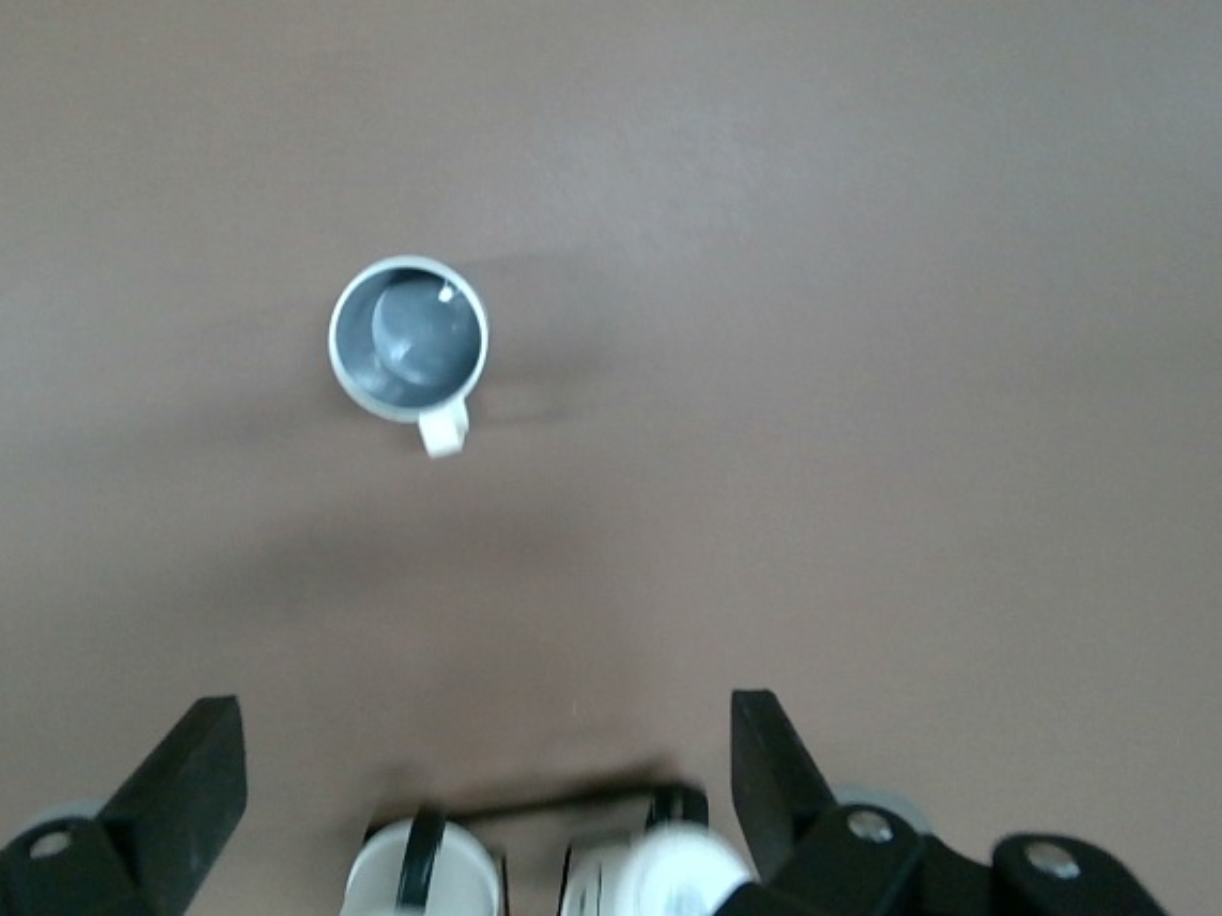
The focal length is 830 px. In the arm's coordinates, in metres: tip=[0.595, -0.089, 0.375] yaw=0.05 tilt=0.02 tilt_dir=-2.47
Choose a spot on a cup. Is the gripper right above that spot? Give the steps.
Cup: at (411, 326)
Spot straight below the gripper: (529, 424)
Gap right in the picture: about -0.073 m
Gap up in the picture: about 0.065 m
Picture right, in the arm's axes = (cos(yaw), sin(yaw)) = (cos(0.05), sin(0.05)) = (0.999, 0.050)
Picture up, in the arm's axes = (-sin(yaw), cos(yaw)) = (-0.050, 0.999)
Move = gap right * picture right + gap up * picture up = -0.073 * (0.999, 0.050) + 0.065 * (-0.050, 0.999) = (-0.076, 0.061) m
Goal = tip + move = (0.595, -0.089) + (-0.076, 0.061) = (0.519, -0.028) m
Length of the move = sqrt((-0.076)^2 + 0.061^2) = 0.097 m
Lined up (within 0.02 m)? 0.097 >= 0.02, so no
